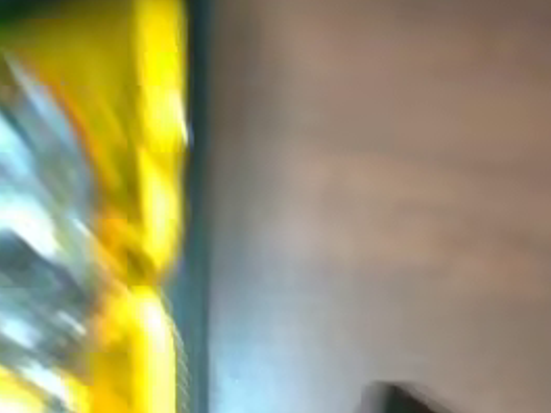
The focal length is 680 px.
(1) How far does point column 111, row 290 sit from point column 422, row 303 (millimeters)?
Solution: 103 mm
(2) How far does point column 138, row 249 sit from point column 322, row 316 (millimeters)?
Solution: 83 mm
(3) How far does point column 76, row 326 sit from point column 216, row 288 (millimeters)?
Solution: 62 mm
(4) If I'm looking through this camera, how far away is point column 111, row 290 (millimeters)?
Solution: 148 mm
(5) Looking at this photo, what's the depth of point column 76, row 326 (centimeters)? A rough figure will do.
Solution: 15 cm
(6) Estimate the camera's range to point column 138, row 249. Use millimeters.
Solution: 144 mm
